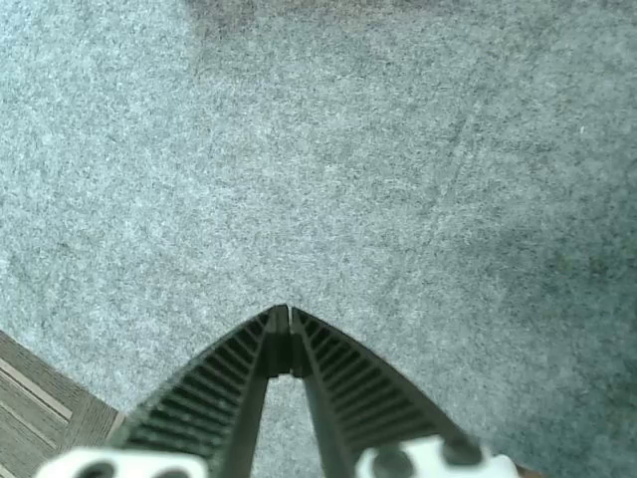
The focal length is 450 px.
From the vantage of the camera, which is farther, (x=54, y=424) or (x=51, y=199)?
(x=54, y=424)

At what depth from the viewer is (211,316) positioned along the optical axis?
0.28 meters

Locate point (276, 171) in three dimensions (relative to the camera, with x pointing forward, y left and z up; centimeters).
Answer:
(27.3, 2.5, 4.2)

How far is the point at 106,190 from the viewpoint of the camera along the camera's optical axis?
0.31 m

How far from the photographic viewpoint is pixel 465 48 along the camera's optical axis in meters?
0.25

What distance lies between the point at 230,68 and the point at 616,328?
26.0cm

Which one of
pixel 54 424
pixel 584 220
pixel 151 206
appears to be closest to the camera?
pixel 584 220

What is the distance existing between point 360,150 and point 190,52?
5.35 inches

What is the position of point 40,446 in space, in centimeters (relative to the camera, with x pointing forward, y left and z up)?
(108.5, 66.9, -49.9)

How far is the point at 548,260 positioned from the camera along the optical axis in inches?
8.91

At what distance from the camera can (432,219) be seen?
24.4 centimetres

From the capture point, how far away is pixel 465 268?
23.7cm

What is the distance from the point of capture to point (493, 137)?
0.784 feet

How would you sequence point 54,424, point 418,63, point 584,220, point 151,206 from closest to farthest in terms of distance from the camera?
point 584,220, point 418,63, point 151,206, point 54,424

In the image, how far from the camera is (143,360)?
28.8 cm

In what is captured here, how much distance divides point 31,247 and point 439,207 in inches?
11.08

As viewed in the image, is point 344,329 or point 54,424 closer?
point 344,329

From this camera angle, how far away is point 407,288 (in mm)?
245

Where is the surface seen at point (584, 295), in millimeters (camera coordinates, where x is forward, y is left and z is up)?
(221, -131, -27)

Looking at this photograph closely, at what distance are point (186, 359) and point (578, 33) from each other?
0.28m

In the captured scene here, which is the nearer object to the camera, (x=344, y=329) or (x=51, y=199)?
(x=344, y=329)

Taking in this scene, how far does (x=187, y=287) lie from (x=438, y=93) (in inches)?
7.43

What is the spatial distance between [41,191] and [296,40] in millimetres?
210
